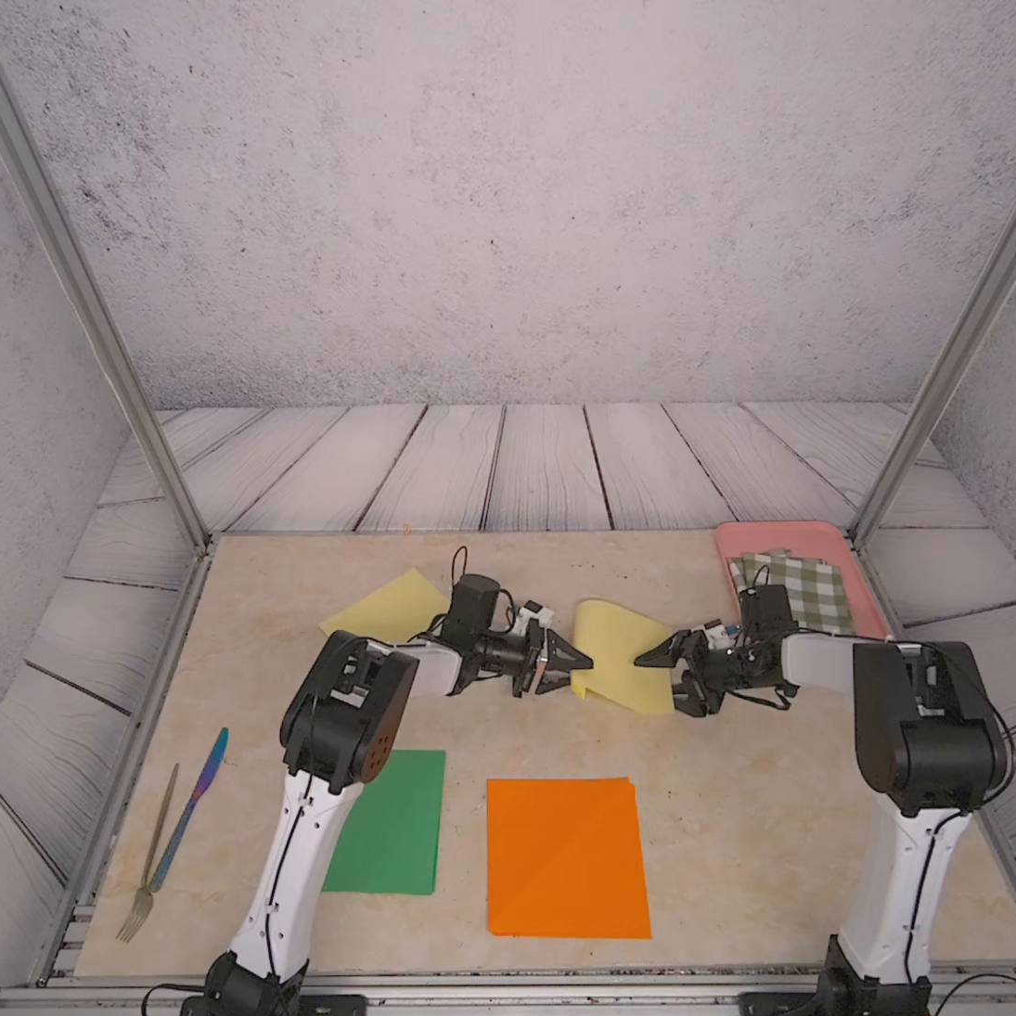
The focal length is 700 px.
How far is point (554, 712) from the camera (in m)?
1.011
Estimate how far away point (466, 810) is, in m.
0.917
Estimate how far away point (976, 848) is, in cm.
88.1
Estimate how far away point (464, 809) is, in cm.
91.7
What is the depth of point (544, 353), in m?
1.017
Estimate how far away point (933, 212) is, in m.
0.874
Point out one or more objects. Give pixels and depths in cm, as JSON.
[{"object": "iridescent blue knife", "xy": [211, 770], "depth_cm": 94.9}]
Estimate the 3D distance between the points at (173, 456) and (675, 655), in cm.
84.5
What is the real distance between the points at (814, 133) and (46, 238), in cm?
92.1
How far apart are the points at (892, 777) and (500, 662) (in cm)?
49.9
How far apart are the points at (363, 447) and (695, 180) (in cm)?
60.3
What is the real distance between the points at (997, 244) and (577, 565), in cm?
70.6
